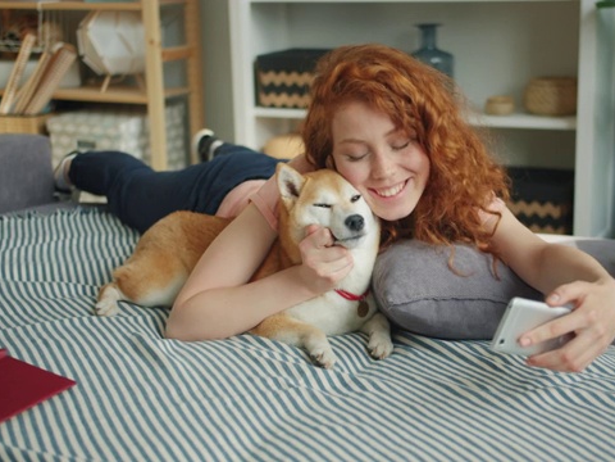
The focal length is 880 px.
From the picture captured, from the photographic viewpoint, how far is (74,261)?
5.71 feet

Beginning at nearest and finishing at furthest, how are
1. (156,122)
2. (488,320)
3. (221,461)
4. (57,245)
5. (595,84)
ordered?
(221,461) → (488,320) → (57,245) → (595,84) → (156,122)

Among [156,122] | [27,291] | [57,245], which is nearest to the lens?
[27,291]

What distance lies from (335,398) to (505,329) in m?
0.23

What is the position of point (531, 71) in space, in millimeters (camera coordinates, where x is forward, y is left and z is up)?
(3061, -783, 559)

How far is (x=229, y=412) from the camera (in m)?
1.02

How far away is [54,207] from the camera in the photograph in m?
2.21

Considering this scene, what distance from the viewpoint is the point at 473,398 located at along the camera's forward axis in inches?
41.3

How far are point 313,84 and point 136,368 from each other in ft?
1.65

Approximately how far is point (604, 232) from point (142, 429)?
7.56ft

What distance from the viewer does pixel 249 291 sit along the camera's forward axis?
4.08 feet

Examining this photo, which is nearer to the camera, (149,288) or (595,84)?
(149,288)

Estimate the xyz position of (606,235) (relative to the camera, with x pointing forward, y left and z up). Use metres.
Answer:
(2.98, -1.02, -0.02)

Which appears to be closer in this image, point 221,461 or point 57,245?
point 221,461

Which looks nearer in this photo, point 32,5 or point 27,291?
point 27,291

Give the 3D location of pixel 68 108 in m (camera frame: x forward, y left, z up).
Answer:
(3.71, 0.99, 0.51)

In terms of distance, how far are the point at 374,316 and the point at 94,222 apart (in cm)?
95

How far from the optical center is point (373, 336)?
125 cm

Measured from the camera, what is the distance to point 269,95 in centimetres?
318

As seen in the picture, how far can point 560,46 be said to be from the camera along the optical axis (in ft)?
9.79

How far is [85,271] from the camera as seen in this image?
1.68m

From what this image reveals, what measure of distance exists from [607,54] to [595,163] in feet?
1.15

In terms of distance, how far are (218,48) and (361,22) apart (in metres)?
0.64
